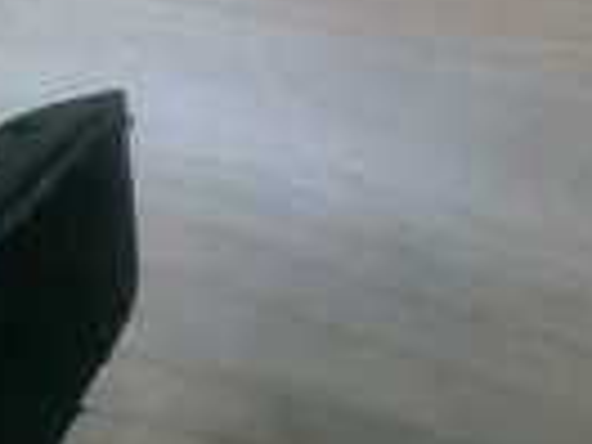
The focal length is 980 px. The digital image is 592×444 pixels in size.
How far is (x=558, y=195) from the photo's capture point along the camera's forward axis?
12.1 centimetres

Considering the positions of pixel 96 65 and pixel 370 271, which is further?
pixel 96 65

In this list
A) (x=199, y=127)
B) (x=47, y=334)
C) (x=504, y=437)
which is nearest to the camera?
(x=47, y=334)

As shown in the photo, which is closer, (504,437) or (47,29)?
(504,437)

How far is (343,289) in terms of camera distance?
12.2 centimetres

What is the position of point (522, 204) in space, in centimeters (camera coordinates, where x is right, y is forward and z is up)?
(2.9, 12.1, 0.2)

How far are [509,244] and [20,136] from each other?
6.1 cm

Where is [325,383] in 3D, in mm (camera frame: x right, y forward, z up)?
(4, 118, -19)

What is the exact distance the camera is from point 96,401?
12.4 cm

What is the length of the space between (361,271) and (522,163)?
0.025 m

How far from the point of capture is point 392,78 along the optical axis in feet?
0.436

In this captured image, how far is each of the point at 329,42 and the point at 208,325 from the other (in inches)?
1.69

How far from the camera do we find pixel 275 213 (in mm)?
128

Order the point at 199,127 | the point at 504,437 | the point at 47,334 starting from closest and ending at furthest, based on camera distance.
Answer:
the point at 47,334, the point at 504,437, the point at 199,127

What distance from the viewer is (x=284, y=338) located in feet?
0.399

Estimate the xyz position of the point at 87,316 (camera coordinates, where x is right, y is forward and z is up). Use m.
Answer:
(-0.017, 0.088, -0.008)

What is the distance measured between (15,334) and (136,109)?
6.8 cm

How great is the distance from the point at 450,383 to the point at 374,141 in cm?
3.4

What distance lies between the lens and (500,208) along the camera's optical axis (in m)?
0.122

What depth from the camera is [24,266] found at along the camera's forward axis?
0.077 meters

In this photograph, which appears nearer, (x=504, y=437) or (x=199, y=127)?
(x=504, y=437)

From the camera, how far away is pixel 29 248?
3.03 inches

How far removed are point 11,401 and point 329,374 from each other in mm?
50
